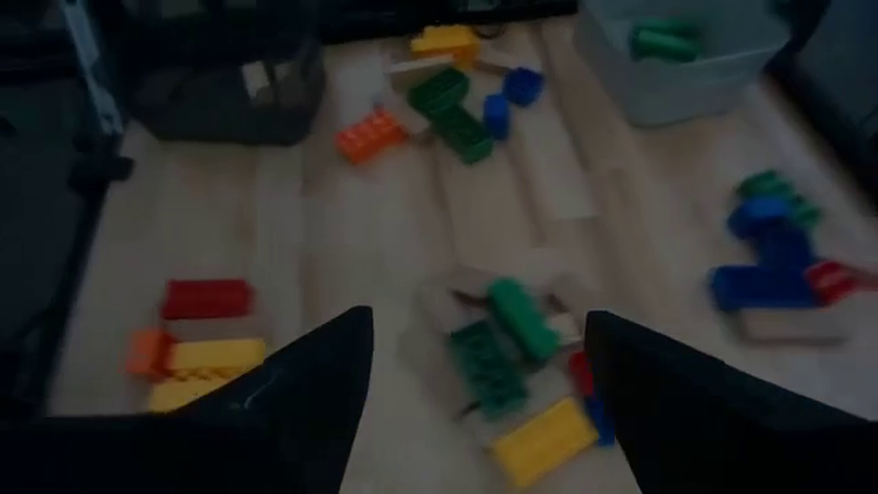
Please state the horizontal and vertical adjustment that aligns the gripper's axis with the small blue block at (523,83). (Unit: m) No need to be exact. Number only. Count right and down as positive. +0.07, -0.06
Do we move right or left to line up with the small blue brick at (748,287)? right
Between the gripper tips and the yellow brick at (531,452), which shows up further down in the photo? the yellow brick at (531,452)
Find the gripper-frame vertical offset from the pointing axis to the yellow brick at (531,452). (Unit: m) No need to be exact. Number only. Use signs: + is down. +0.17
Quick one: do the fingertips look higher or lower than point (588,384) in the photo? higher
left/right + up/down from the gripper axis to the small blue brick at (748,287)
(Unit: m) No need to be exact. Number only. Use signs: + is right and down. +0.23, +0.09
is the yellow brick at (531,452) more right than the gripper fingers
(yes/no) yes
